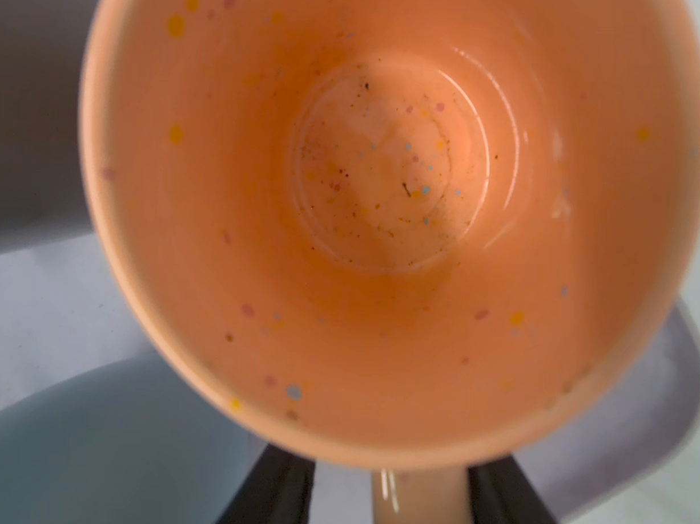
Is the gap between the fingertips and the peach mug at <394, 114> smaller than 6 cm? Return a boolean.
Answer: False
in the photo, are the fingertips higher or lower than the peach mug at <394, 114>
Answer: Lower
